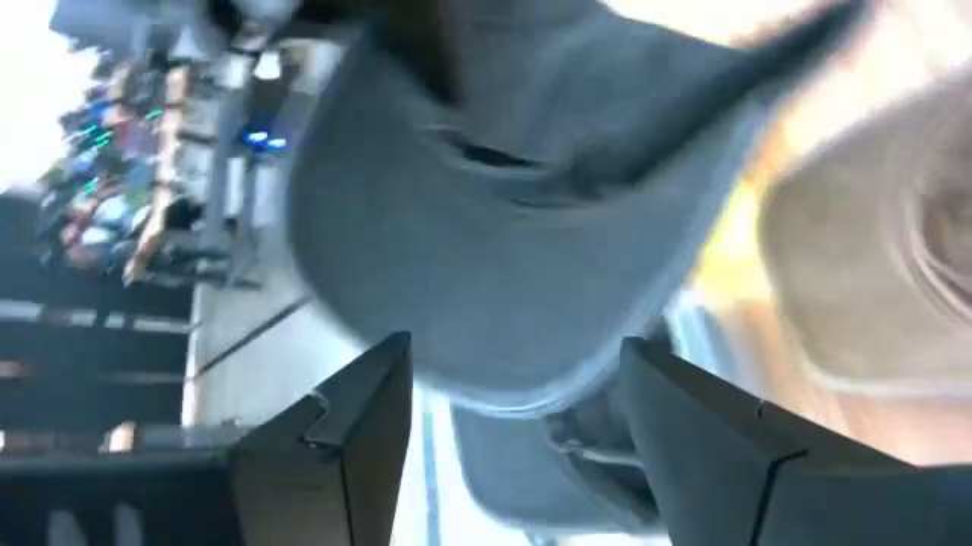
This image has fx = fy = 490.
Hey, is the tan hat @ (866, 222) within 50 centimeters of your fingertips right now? yep
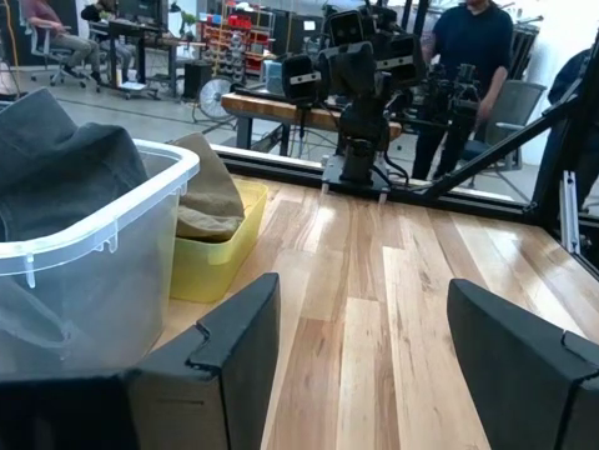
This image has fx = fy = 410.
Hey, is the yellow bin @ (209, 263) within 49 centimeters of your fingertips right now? yep
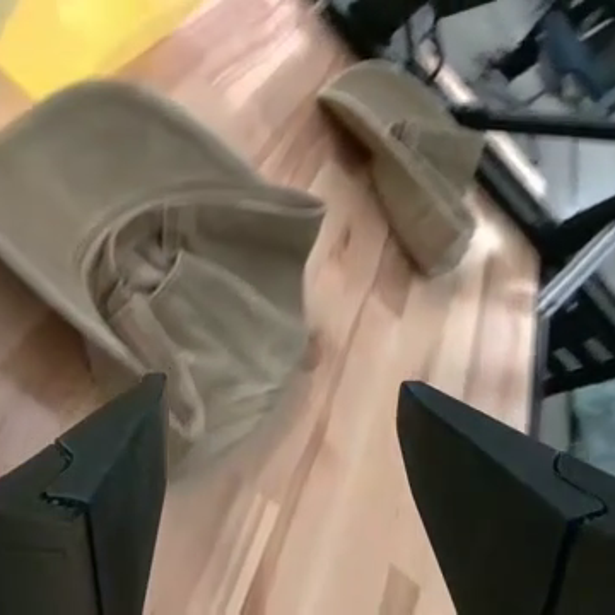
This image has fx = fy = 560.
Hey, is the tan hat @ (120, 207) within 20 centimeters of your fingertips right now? nope
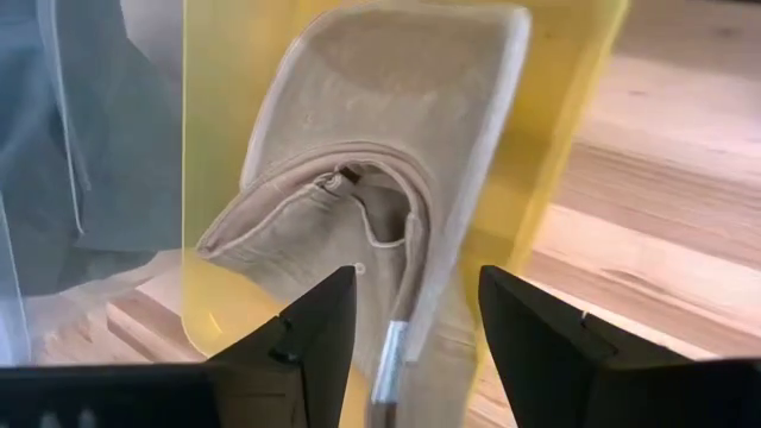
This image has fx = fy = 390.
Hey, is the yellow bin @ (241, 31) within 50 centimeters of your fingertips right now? yep
